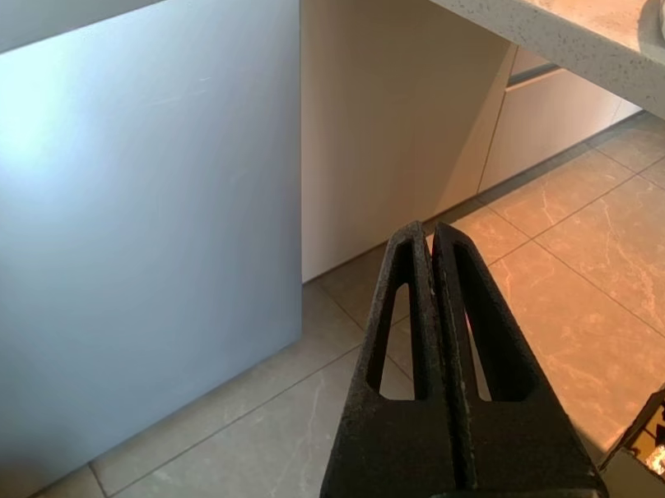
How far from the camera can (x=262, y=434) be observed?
102.1 centimetres

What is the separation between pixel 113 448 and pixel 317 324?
456 mm

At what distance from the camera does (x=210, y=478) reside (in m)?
0.96

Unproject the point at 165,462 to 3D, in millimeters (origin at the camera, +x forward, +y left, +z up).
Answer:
(986, 302, -389)

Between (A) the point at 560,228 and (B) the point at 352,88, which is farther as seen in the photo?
(A) the point at 560,228

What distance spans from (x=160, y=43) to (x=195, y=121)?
10.6cm

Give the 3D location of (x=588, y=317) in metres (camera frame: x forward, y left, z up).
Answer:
(1.208, -0.612, -0.164)

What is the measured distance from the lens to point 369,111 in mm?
971

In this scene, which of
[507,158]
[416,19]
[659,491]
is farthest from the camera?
[507,158]

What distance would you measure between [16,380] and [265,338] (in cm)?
42.3

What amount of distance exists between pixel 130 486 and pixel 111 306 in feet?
1.25

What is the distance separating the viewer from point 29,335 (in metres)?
0.73

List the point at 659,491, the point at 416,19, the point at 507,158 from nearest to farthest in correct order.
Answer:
1. the point at 659,491
2. the point at 416,19
3. the point at 507,158

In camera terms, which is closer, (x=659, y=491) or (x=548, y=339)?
(x=659, y=491)

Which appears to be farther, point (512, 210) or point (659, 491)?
point (512, 210)

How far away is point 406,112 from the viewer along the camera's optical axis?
103.2 cm

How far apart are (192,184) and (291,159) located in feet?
0.52

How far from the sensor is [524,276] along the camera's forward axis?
130.5cm

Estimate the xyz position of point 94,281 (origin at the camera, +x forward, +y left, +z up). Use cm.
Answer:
(73.9, 31.6, -4.4)

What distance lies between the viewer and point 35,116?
57.6 cm

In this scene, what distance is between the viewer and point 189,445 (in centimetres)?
100.6

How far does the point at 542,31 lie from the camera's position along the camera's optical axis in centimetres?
46.7

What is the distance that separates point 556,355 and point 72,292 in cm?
95.4
